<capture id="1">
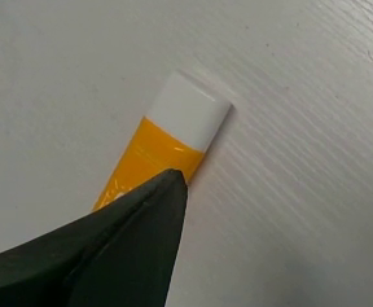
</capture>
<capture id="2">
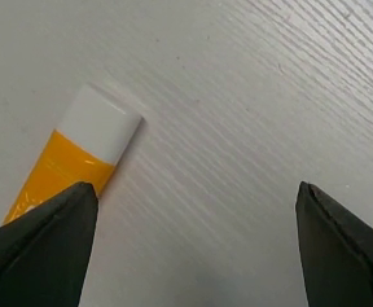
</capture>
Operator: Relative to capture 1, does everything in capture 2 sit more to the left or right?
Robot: Left.
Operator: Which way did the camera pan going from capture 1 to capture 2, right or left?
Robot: Right.
